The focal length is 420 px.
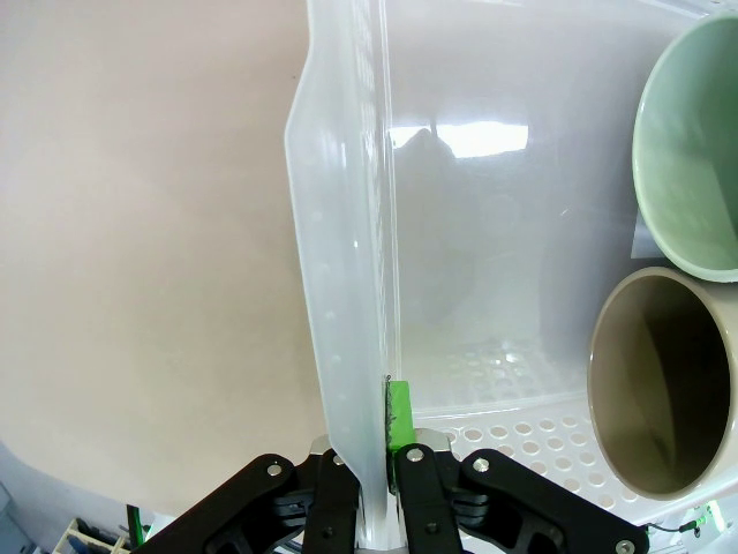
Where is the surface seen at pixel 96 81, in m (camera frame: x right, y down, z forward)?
(-0.134, -0.099, 0.158)

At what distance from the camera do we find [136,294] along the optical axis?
0.676 ft

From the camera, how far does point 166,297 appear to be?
20.4 cm

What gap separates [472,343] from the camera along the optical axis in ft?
0.653

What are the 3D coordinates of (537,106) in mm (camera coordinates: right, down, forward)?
(69, -72, 150)

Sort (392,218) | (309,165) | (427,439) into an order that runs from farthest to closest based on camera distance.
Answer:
1. (392,218)
2. (427,439)
3. (309,165)

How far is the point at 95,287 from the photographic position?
208 mm

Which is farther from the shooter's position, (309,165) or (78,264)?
(78,264)

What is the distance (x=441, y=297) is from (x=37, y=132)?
23.8 cm

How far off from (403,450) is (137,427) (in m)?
0.239

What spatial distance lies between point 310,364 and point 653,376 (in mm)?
179

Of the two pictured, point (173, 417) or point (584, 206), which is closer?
point (584, 206)

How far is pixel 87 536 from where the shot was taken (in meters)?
2.199

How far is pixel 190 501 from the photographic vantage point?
285 millimetres

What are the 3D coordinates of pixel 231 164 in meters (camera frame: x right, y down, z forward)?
(-0.061, -0.052, 0.172)

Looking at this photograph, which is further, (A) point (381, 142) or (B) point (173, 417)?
(B) point (173, 417)

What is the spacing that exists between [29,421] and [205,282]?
28.0 centimetres

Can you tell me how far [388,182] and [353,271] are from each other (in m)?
0.098

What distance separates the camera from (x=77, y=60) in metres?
0.153

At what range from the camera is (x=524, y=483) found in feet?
0.278

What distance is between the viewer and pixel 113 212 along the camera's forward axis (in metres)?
0.187

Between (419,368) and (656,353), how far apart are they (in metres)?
0.125

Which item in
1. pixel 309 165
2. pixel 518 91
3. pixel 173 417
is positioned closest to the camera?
pixel 309 165
